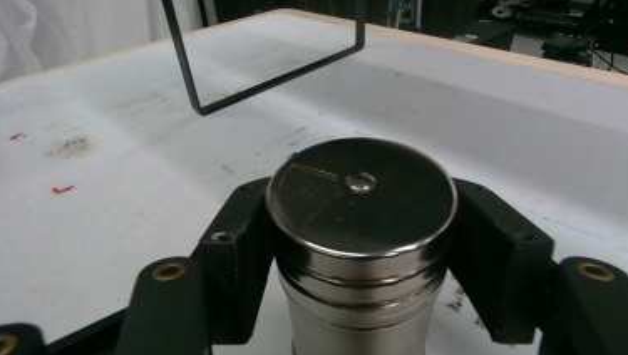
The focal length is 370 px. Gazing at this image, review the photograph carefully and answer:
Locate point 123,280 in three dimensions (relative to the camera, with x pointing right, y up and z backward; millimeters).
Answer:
(-83, -45, -160)

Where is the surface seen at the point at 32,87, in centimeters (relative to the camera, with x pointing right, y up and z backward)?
(-26.2, 8.3, -34.7)

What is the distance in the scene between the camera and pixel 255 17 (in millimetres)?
520

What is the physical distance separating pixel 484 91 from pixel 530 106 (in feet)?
0.123

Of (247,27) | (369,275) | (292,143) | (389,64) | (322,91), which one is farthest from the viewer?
(247,27)

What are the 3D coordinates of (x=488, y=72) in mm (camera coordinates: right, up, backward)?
(157, 94, -324)

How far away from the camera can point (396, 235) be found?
0.231 feet

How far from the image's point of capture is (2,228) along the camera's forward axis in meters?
0.192

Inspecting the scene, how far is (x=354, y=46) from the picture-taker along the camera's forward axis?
0.388 metres

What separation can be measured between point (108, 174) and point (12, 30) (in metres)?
1.484

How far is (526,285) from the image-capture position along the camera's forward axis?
6.9 centimetres

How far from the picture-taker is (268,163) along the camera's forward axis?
0.226 m

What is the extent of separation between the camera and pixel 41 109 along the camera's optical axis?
1.008ft

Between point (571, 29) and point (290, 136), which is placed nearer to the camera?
point (290, 136)

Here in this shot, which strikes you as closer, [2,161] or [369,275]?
[369,275]

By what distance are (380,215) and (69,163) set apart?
0.778ft

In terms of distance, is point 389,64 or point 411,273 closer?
point 411,273

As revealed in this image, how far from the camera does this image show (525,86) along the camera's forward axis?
297 mm

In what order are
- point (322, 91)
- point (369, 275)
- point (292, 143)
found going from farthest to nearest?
1. point (322, 91)
2. point (292, 143)
3. point (369, 275)

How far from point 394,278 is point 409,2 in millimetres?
2382

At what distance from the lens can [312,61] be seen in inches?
14.51

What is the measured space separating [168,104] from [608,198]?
30.6 centimetres

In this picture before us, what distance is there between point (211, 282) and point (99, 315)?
0.107m
